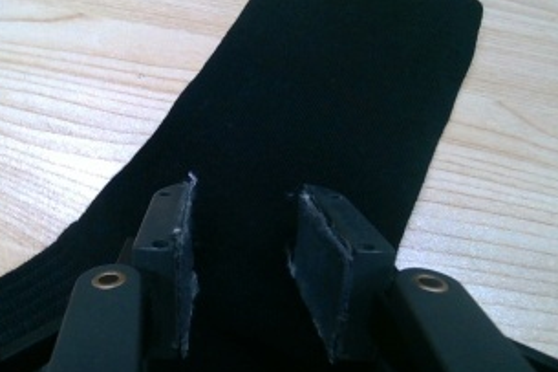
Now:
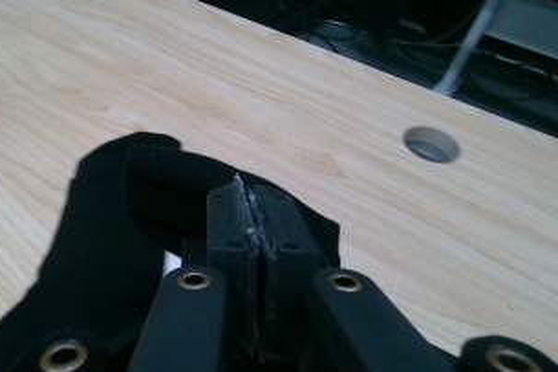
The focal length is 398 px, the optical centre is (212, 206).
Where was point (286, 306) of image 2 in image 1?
on the gripper
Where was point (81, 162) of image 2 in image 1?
out of view
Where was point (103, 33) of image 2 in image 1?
out of view
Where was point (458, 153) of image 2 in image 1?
out of view
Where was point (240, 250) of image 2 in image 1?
on the gripper
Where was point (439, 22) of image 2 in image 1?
out of view
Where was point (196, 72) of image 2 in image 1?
out of view
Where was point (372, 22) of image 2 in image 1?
out of view
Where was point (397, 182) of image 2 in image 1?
out of view
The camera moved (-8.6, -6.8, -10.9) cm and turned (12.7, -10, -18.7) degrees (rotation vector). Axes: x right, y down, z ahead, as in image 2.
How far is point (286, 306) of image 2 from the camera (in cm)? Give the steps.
Match in image 1: it moves with the camera, so can't triangulate
Depth by eye ≈ 8.3 cm
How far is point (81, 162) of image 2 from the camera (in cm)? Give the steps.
Match in image 1: out of view, so can't triangulate
Depth by eye ≈ 31.7 cm
